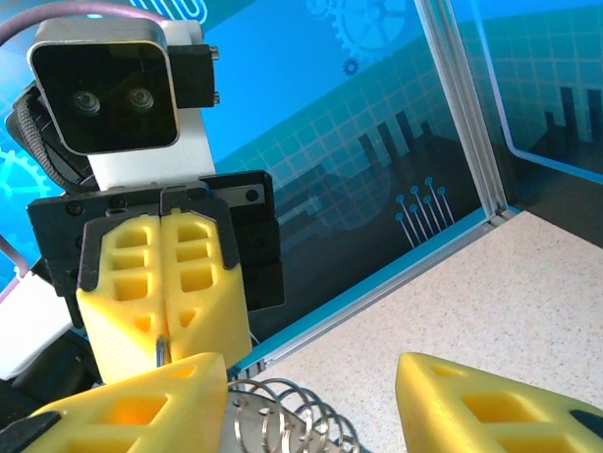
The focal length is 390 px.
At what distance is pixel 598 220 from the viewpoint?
2.054ft

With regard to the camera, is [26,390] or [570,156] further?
[570,156]

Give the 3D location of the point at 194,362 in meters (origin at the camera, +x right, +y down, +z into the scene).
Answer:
(-0.023, 0.029, 0.083)

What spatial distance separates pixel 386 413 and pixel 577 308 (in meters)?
0.343

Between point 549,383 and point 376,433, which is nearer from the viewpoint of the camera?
point 549,383

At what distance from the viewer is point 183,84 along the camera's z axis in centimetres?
14.9

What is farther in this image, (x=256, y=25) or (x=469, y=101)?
(x=469, y=101)

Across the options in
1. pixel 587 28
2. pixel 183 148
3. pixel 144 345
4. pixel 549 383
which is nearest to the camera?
pixel 144 345

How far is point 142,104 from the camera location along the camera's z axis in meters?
0.141

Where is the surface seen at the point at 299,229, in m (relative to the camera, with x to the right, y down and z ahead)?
(-0.005, 0.006, 0.814)

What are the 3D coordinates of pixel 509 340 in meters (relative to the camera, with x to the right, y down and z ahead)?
(0.332, 0.182, 0.605)

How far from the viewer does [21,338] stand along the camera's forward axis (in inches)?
13.39

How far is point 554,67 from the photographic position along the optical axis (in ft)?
1.775

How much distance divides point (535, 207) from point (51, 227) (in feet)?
2.772

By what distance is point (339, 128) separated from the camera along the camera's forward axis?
746 millimetres

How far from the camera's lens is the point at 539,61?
1.835 feet

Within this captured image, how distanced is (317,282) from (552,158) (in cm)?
51.6

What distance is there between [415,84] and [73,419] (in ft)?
2.593

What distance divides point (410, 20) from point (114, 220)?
2.349 ft

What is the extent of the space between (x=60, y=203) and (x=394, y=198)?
74.7 centimetres

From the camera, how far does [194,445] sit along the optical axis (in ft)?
0.233

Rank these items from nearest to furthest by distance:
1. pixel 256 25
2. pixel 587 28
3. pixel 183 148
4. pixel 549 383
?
pixel 183 148, pixel 587 28, pixel 549 383, pixel 256 25

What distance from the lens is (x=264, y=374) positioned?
81.0cm
